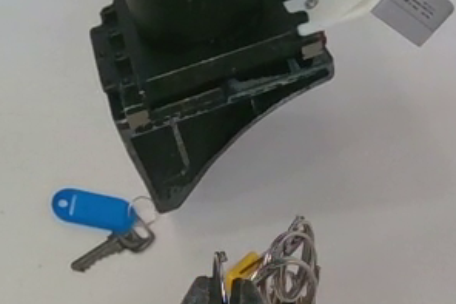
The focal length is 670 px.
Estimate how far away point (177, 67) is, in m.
0.276
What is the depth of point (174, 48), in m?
0.280
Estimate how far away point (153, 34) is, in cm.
27.8
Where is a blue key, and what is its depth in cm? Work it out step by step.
Position in the image: (88, 209)
Endpoints: (52, 200), (135, 219)
Size in the image = sqrt((135 - 52)^2 + (219 - 200)^2) = 85 px
Actual size: about 4.8 cm
Depth = focal length * actual size / size in the image = 670 * 4.8 / 85 = 37.8 cm
